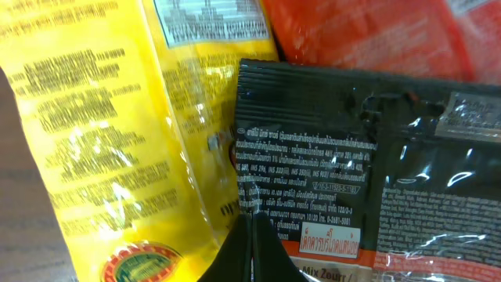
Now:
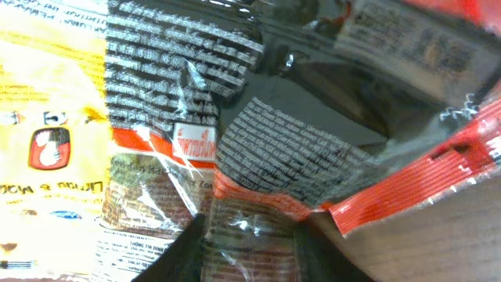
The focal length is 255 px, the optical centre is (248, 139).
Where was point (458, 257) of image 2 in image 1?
out of view
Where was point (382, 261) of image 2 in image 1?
out of view
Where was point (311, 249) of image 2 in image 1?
on the gripper
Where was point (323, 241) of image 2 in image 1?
on the gripper
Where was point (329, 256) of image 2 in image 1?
on the gripper
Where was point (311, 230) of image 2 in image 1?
on the gripper
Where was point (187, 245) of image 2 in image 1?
on the gripper
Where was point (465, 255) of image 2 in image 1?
out of view
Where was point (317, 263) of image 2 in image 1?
on the gripper
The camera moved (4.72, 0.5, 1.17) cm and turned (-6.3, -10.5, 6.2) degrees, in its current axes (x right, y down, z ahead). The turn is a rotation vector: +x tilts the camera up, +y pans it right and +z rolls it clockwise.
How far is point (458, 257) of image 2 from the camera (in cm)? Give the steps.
Same point in image 1: out of view, so can't triangulate
Estimated depth ≈ 10.6 cm
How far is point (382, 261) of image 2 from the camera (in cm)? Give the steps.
Same point in image 1: out of view, so can't triangulate
Estimated depth ≈ 10.8 cm
